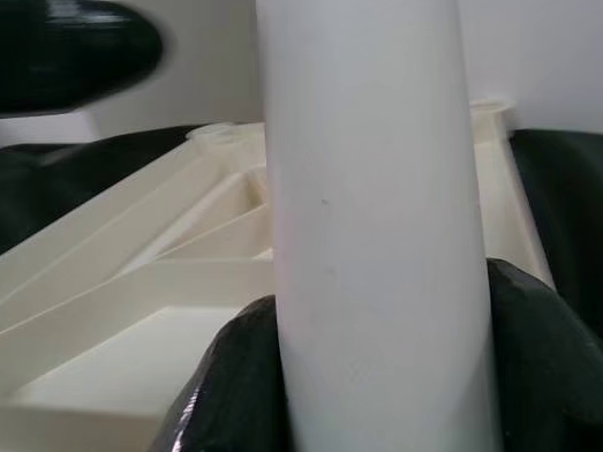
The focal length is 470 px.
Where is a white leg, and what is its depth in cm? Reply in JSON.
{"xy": [382, 293], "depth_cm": 6.7}
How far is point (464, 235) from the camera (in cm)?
7.2
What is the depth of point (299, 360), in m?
0.07
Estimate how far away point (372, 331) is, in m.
0.07
